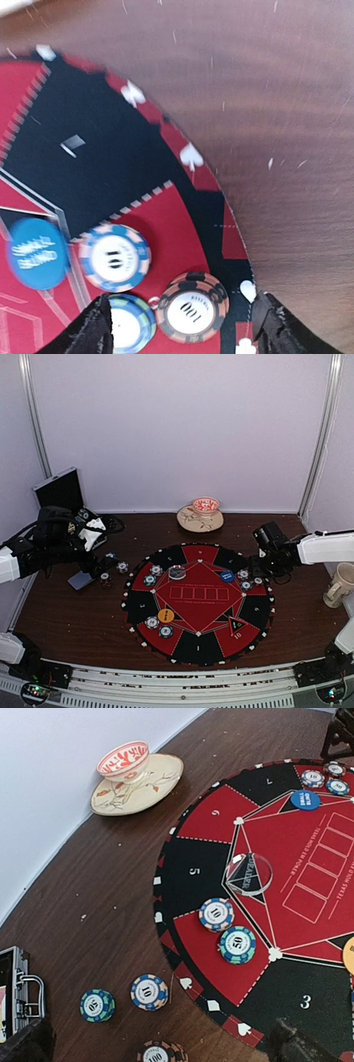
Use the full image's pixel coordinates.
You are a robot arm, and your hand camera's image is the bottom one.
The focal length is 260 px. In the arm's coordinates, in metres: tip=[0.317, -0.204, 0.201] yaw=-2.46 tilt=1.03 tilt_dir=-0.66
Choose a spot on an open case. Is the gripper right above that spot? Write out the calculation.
Open case: pixel (18, 976)
Where the gripper would land: (223, 1042)
Offset right in the picture ~ -0.285 m
Offset up in the picture ~ 0.083 m
Picture right, in the arm's axes = (cos(yaw), sin(yaw)) = (cos(-2.46), sin(-2.46)) = (-0.777, -0.630)
Picture up, in the arm's axes = (-sin(yaw), cos(yaw)) = (0.630, -0.777)
Move = offset right * picture right + offset up * picture up = -0.285 * (-0.777, -0.630) + 0.083 * (0.630, -0.777) = (0.274, 0.115) m
Goal = tip + move = (0.317, -0.204) + (0.274, 0.115) = (0.591, -0.089) m
Distance to move = sqrt(0.274**2 + 0.115**2) = 0.297 m
Lined up (within 0.02 m)? 0.297 >= 0.02, so no
